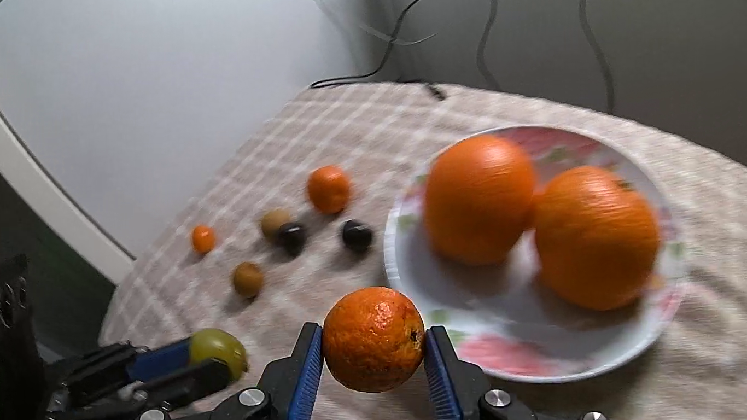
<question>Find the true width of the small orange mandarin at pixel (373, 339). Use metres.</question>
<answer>0.035</answer>
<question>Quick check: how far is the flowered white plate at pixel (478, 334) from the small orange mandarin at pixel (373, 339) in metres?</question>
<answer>0.070</answer>
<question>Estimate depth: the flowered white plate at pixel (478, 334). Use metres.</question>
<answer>0.152</answer>
